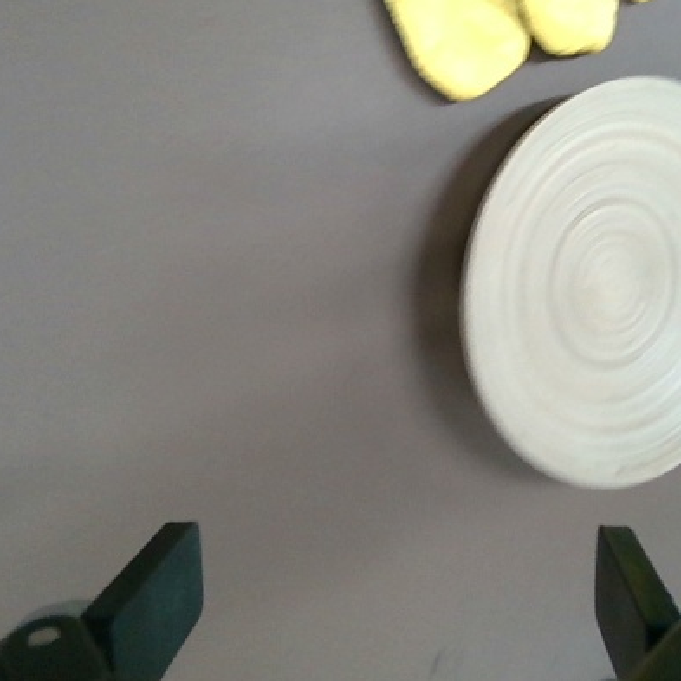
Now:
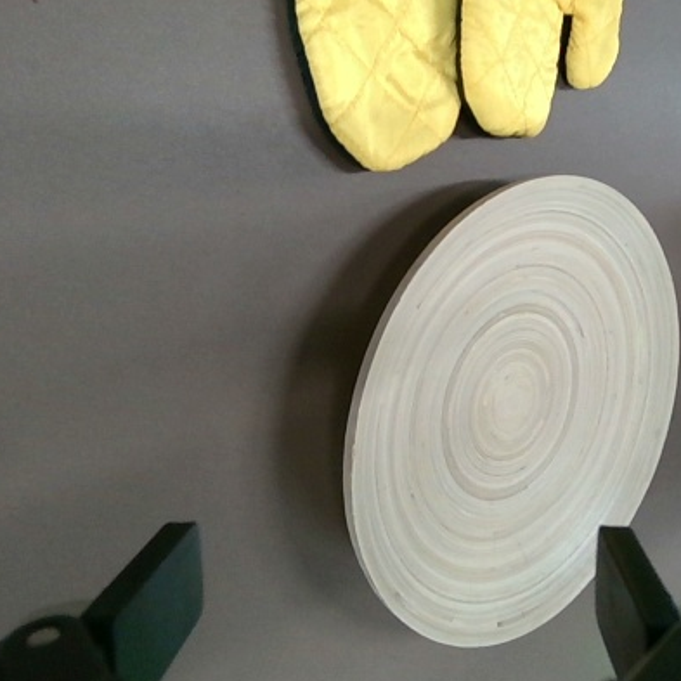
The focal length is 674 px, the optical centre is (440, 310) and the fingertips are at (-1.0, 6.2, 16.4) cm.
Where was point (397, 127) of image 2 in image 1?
[475, 62]
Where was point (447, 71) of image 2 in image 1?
[513, 9]
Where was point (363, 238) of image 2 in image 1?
[461, 157]
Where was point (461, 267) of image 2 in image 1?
[543, 170]
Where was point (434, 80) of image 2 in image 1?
[502, 19]
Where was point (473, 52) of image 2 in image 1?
out of view
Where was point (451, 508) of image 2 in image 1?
[566, 376]
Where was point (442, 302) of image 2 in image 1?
[530, 202]
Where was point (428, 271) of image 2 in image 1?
[511, 176]
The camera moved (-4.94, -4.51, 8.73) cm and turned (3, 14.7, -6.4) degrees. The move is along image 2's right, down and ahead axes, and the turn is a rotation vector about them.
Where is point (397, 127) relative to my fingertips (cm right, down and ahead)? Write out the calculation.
Same point in image 1: (475, 62)
Lens distortion: small
Corrected for the turn = (475, 62) rotated by (-3, -14.7, 6.4) degrees = (327, 94)
Parallax in x = 327 - 397 = -70 px
Pixels from centre = 327 - 440 = -113 px
Depth = (focal length * move right - pixels from centre * move ahead) / parallax = (674 * (-4.94) - (-113) * 8.73) / (-70) = (-3329.56 - (-986.49)) / (-70) = -2343.07 / (-70) = 33.5 cm
Right of the camera = (x - centre x) * depth / focal length = (397 - 440) * 33.5 / 674 = -2.1 cm
Down from the camera = (y - centre y) * depth / focal length = (127 - 310) * 33.5 / 674 = -9.1 cm
From the fingertips = (right, down, depth) - fingertips = (-2.1, -9.1, 33.5) - (-1.0, 6.2, 16.4) = (-1.1, -15.3, 17.1) cm
Would the fingertips close on that exact spot? no
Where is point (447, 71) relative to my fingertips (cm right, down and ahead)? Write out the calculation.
Same point in image 1: (513, 9)
Lens distortion: small
Corrected for the turn = (513, 9) rotated by (-3, -14.7, 6.4) degrees = (370, 51)
Parallax in x = 370 - 447 = -77 px
Pixels from centre = 370 - 440 = -70 px
Depth = (focal length * move right - pixels from centre * move ahead) / parallax = (674 * (-4.94) - (-70) * 8.73) / (-77) = (-3329.56 - (-611.1)) / (-77) = -2718.46 / (-77) = 35.3 cm
Right of the camera = (x - centre x) * depth / focal length = (447 - 440) * 35.3 / 674 = 0.4 cm
Down from the camera = (y - centre y) * depth / focal length = (71 - 310) * 35.3 / 674 = -12.5 cm
From the fingertips = (right, down, depth) - fingertips = (0.4, -12.5, 35.3) - (-1.0, 6.2, 16.4) = (1.4, -18.7, 18.9) cm
Would the fingertips close on that exact spot? no
